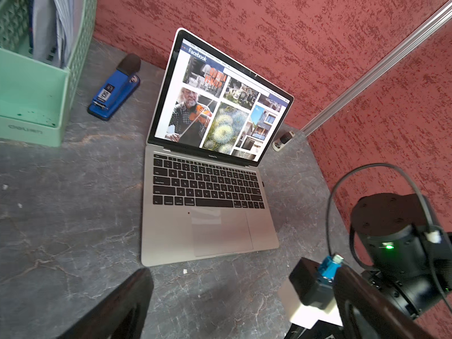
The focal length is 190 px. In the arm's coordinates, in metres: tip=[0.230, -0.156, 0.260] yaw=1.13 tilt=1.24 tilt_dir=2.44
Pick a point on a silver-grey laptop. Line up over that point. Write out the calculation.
Silver-grey laptop: pixel (167, 234)
Spot straight below the gripper: (131, 312)
Error right in the picture: about 0.021 m
Error up in the picture: about 0.102 m
Picture right, in the arm's axes = (cos(yaw), sin(yaw)) = (cos(1.13), sin(1.13)) = (0.427, 0.904)
Picture up, in the arm's axes = (-sin(yaw), cos(yaw)) = (-0.904, 0.427)
Move = error right * picture right + error up * picture up = 0.021 * (0.427, 0.904) + 0.102 * (-0.904, 0.427) = (-0.083, 0.063) m
Target = tip + move = (0.230, -0.156) + (-0.083, 0.063) = (0.147, -0.093) m
Distance to move = sqrt((-0.083)^2 + 0.063^2) = 0.104 m
Lined up before the move (within 0.02 m)? 0.104 >= 0.02, so no
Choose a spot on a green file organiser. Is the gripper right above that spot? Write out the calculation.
Green file organiser: pixel (18, 97)
Spot straight below the gripper: (131, 312)
Error right in the picture: about -0.239 m
Error up in the picture: about 0.233 m
Picture right, in the arm's axes = (cos(yaw), sin(yaw)) = (cos(1.13), sin(1.13)) = (0.427, 0.904)
Picture up, in the arm's axes = (-sin(yaw), cos(yaw)) = (-0.904, 0.427)
Move = error right * picture right + error up * picture up = -0.239 * (0.427, 0.904) + 0.233 * (-0.904, 0.427) = (-0.313, -0.117) m
Target = tip + move = (0.230, -0.156) + (-0.313, -0.117) = (-0.083, -0.273) m
Distance to move = sqrt((-0.313)^2 + (-0.117)^2) = 0.334 m
Lined up (within 0.02 m)? 0.334 >= 0.02, so no
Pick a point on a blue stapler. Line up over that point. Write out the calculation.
Blue stapler: pixel (114, 87)
Spot straight below the gripper: (131, 312)
Error right in the picture: about -0.146 m
Error up in the picture: about 0.317 m
Picture right, in the arm's axes = (cos(yaw), sin(yaw)) = (cos(1.13), sin(1.13)) = (0.427, 0.904)
Picture up, in the arm's axes = (-sin(yaw), cos(yaw)) = (-0.904, 0.427)
Move = error right * picture right + error up * picture up = -0.146 * (0.427, 0.904) + 0.317 * (-0.904, 0.427) = (-0.349, 0.003) m
Target = tip + move = (0.230, -0.156) + (-0.349, 0.003) = (-0.119, -0.153) m
Distance to move = sqrt((-0.349)^2 + 0.003^2) = 0.349 m
Lined up before the move (within 0.02 m)? 0.349 >= 0.02, so no
